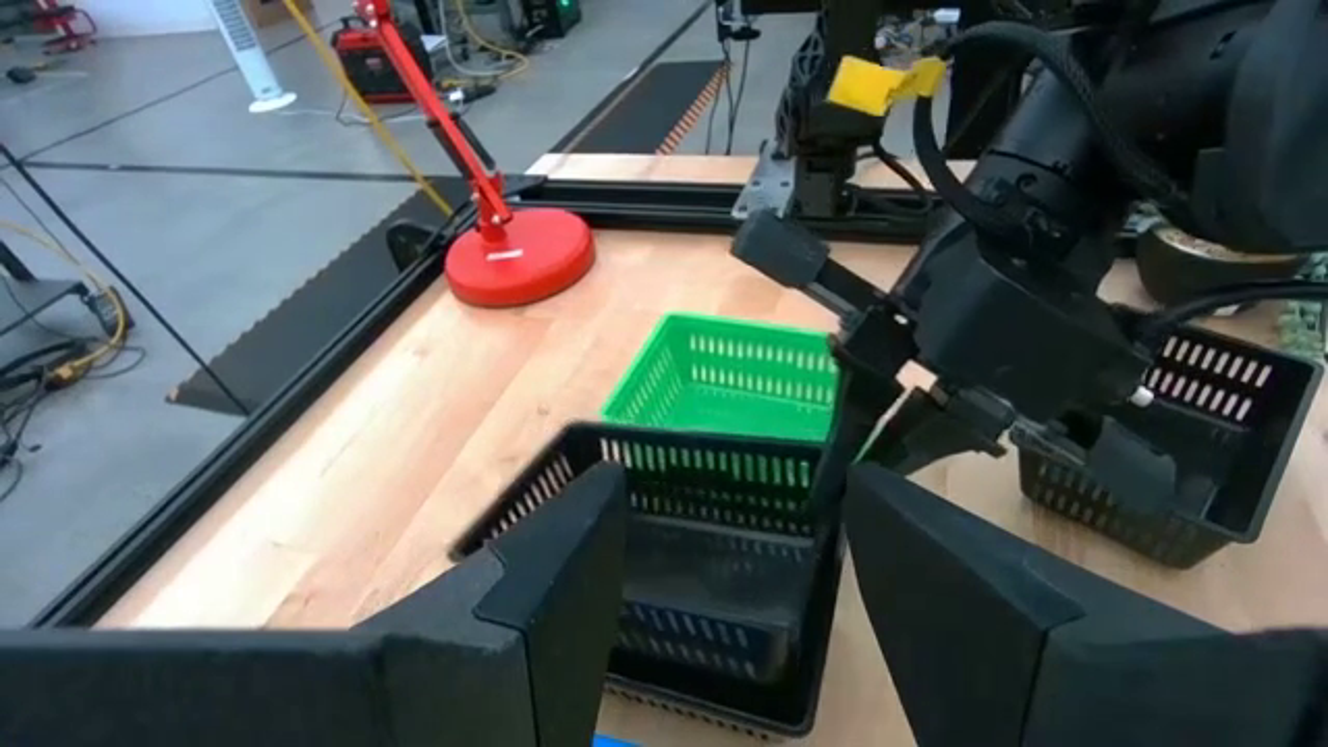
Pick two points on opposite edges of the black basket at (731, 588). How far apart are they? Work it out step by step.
Real size ≈ 13.1 cm
Edges: (625, 691), (669, 431)
Size in the image = sqrt((669 - 625)^2 + (691 - 431)^2) = 264 px
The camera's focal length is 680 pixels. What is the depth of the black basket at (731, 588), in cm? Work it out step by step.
Distance from the camera = focal length * real size / size in the image = 680 * 13.1 / 264 = 33.7 cm
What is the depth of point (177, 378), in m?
2.20
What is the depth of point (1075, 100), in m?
0.21
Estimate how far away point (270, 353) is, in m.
2.22
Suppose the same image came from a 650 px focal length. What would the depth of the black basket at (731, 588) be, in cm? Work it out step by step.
Distance from the camera = focal length * real size / size in the image = 650 * 13.1 / 264 = 32.3 cm
